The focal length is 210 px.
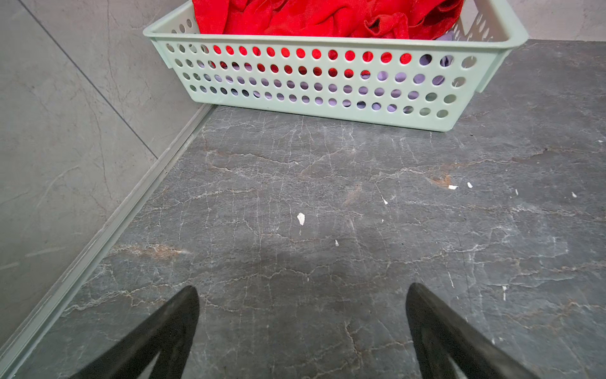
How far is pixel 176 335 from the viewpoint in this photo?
79 millimetres

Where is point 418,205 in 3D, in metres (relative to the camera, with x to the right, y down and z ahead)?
(0.094, 0.019, 0.173)

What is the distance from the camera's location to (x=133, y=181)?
0.28 m

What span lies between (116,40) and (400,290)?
358 mm

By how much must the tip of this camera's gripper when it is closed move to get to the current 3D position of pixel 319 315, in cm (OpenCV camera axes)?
(1.1, 3.0, 4.2)

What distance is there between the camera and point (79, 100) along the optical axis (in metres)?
0.21

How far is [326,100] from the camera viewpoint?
222 millimetres

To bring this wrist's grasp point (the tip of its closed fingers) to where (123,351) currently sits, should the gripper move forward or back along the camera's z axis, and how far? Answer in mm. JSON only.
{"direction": "back", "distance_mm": 31}

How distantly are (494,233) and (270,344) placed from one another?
172 millimetres

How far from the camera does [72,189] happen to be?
0.714 ft

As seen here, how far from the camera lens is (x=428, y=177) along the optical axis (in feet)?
0.62

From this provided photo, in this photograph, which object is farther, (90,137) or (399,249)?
(90,137)

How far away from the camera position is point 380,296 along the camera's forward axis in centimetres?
13.9

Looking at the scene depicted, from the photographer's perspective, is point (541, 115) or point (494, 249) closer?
point (494, 249)

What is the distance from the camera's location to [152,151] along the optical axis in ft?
0.97

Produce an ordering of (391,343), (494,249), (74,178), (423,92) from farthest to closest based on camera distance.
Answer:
(74,178)
(423,92)
(494,249)
(391,343)

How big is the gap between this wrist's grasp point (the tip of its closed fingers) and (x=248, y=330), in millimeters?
65

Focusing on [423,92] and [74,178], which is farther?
[74,178]

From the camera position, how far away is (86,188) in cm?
22.9

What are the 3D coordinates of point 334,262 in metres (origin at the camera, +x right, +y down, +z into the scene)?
(0.023, 0.055, 0.154)

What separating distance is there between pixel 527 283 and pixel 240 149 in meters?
0.25

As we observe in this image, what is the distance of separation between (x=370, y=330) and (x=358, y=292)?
0.02 metres

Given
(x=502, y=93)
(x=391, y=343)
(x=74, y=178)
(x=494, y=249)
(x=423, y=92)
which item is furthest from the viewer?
(x=502, y=93)

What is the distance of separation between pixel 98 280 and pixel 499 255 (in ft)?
0.97

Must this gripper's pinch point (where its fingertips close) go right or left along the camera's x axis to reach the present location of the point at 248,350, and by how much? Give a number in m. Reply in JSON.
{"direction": "left", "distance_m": 0.032}

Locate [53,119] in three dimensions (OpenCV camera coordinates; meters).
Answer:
(-0.232, -0.053, 0.196)

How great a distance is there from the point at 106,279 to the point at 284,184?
0.507 feet
